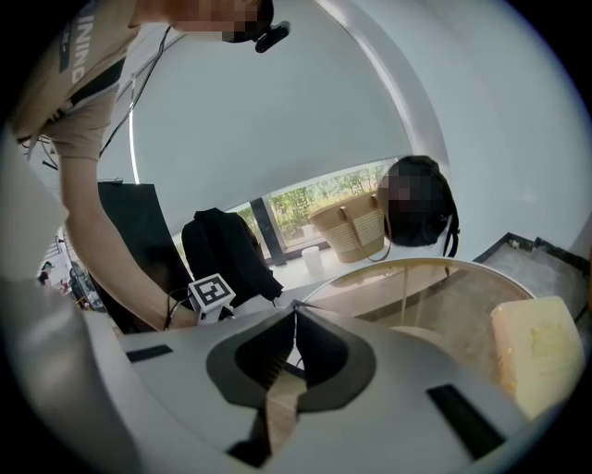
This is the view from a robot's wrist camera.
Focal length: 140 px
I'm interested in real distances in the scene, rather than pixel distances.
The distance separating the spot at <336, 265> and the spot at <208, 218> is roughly 56 cm.
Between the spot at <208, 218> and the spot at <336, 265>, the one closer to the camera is the spot at <208, 218>.
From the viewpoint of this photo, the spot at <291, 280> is 61 cm away.
